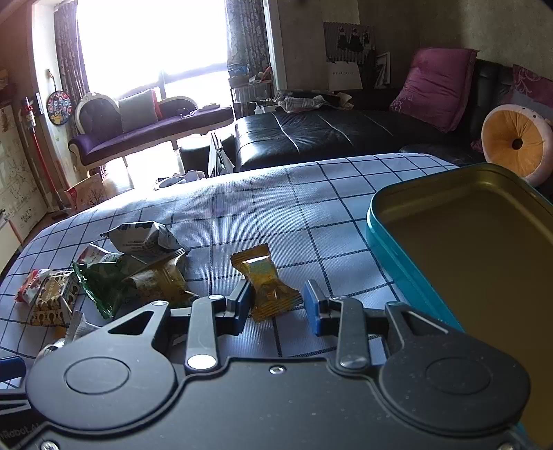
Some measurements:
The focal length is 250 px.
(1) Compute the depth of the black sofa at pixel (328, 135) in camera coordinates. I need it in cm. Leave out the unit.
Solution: 111.5
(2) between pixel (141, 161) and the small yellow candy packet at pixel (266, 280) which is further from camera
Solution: pixel (141, 161)
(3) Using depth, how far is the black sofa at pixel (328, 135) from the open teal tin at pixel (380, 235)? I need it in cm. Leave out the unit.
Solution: 104.8
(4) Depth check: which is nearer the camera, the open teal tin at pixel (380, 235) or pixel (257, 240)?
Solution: open teal tin at pixel (380, 235)
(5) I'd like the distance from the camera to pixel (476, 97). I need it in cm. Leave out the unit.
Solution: 100.1
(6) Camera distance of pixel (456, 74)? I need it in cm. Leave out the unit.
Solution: 102.1
